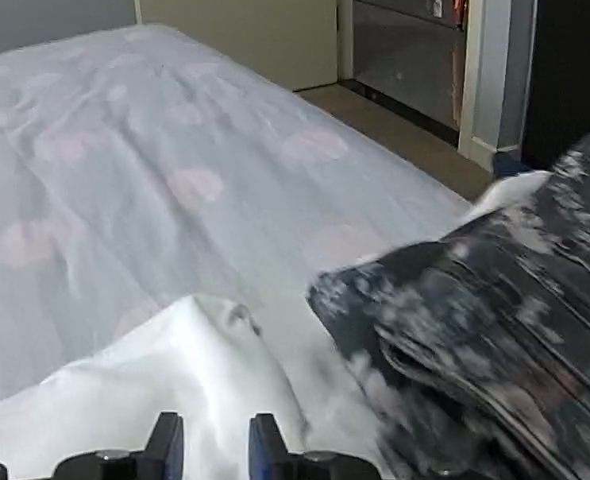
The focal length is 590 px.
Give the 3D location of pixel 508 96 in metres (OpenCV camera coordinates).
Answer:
(0.585, -0.390, 1.491)

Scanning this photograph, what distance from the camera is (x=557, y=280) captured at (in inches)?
7.24

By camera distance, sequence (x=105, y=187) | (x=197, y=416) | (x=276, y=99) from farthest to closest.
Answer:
(x=276, y=99)
(x=105, y=187)
(x=197, y=416)

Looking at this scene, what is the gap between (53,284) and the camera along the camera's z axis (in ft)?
1.285

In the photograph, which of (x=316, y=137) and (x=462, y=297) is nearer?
(x=462, y=297)

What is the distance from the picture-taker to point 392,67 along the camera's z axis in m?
2.320

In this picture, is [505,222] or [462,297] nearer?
[462,297]

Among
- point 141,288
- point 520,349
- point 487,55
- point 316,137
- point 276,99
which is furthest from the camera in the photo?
point 487,55

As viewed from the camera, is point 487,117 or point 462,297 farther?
point 487,117

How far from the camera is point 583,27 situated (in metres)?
1.199

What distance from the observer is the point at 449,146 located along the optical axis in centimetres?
171.3

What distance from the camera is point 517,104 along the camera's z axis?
1507 mm

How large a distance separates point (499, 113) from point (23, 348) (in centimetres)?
145.9

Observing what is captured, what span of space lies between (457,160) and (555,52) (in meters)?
0.439

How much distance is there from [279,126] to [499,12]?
1046 mm

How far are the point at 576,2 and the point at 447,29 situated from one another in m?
1.886

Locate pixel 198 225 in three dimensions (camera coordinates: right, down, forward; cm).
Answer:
(-7.5, -1.2, 45.5)

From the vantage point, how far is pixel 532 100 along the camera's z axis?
1447 mm

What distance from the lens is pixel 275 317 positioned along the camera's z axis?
0.367 metres

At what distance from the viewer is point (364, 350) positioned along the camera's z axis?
7.17 inches

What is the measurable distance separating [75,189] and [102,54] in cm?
52.8

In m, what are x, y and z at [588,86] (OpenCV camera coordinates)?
(0.709, -0.371, 1.248)

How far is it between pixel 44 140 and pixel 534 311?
0.576 meters
